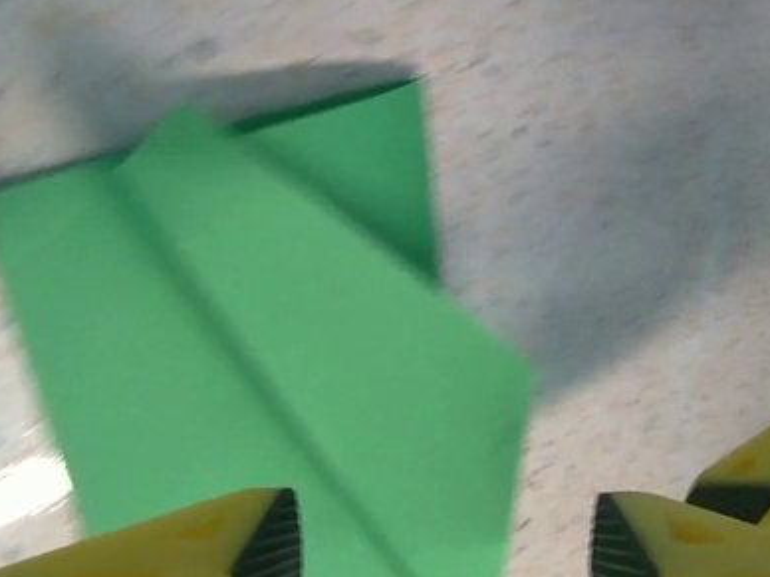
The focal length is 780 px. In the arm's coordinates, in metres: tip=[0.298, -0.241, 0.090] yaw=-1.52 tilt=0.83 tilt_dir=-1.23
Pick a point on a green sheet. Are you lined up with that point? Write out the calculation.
Green sheet: pixel (239, 324)
Going straight down, the gripper lands at: (142, 348)
Error right in the picture: about 0.013 m
Error up in the picture: about 0.005 m
Picture right, in the arm's axes = (cos(yaw), sin(yaw)) = (cos(-1.52), sin(-1.52)) = (0.051, -0.999)
Picture up, in the arm's axes = (-sin(yaw), cos(yaw)) = (0.999, 0.051)
Move = error right * picture right + error up * picture up = 0.013 * (0.051, -0.999) + 0.005 * (0.999, 0.051) = (0.006, -0.013) m
Goal = tip + move = (0.298, -0.241) + (0.006, -0.013) = (0.304, -0.254) m
Length of the move = sqrt(0.006^2 + (-0.013)^2) = 0.014 m
Lined up (within 0.02 m)? 0.014 < 0.02, so yes
